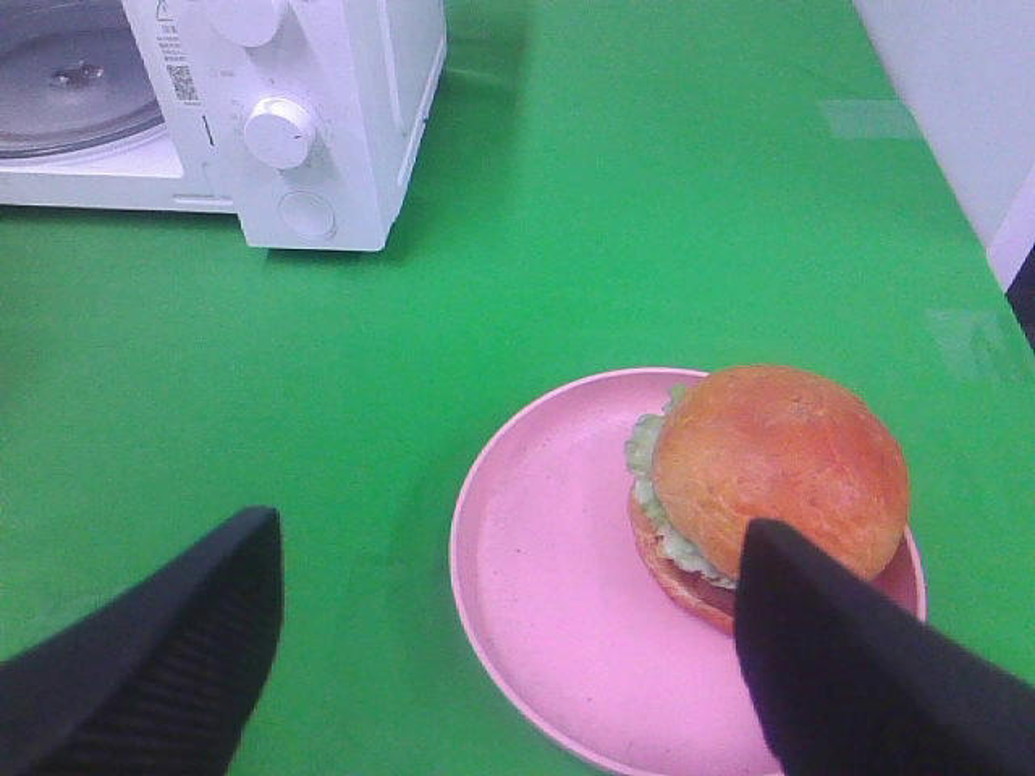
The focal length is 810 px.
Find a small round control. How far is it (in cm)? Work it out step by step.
Position in the image: (278, 128)
Endpoints: (265, 161), (295, 102)
Size in pixels = √((295 − 265)² + (161 − 102)²) = 66 px
Physical size ≈ 3.7 cm
Depth = focal length × physical size ÷ size in pixels = 810 × 3.7 ÷ 66 = 45.4 cm
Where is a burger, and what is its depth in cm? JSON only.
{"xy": [749, 443], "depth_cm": 31.1}
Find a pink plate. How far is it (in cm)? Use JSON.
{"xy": [620, 674], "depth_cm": 35.2}
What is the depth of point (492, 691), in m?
0.353
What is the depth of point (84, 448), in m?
0.451
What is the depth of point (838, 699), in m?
0.087
